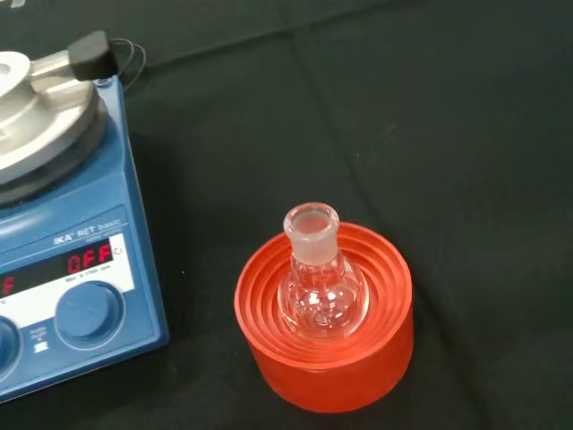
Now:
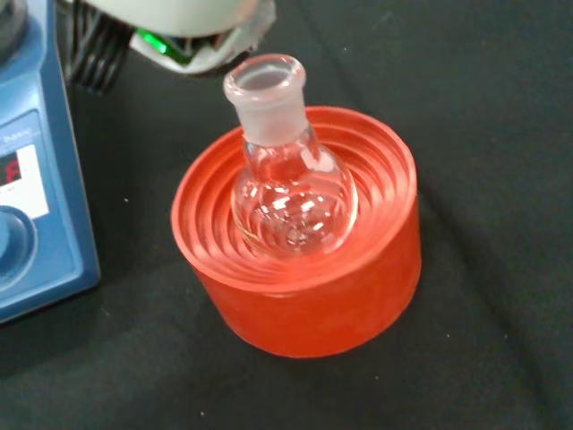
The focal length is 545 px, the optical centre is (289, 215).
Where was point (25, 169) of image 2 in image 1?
[116, 253]
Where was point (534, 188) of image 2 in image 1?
[500, 289]
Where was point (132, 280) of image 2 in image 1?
[191, 342]
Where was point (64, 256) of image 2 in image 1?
[145, 323]
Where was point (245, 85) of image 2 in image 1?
[297, 224]
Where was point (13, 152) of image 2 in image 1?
[106, 238]
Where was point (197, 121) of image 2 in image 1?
[239, 208]
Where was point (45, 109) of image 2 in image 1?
[129, 204]
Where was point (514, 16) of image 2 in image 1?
[494, 138]
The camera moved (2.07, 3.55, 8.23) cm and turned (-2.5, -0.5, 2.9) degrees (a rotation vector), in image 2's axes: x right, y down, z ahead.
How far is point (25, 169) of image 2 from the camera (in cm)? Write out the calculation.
Same point in image 1: (116, 253)
Lens distortion: small
With the camera's turn undone = (116, 253) rotated by (2.5, 0.5, -2.9) degrees = (123, 238)
Shift in x = 123 - 25 = 98 px
Pixels from centre = 123 - 289 = -166 px
Depth = (focal length × move right - pixels from centre × move ahead) / shift = (545 × 2.07 - (-166) × 8.23) / 98 = (1128.15 - (-1366.18)) / 98 = 2494.33 / 98 = 25.5 cm
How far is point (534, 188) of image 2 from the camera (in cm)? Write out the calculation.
Same point in image 1: (500, 289)
Lens distortion: small
With the camera's turn undone = (500, 289) rotated by (2.5, 0.5, -2.9) degrees = (507, 254)
Shift in y = 254 - 188 = 66 px
Pixels from centre = 254 - 215 = 39 px
Depth = (focal length × move down - pixels from centre × move ahead) / shift = (545 × 3.55 - 39 × 8.23) / 66 = (1934.75 - 320.97) / 66 = 1613.78 / 66 = 24.5 cm
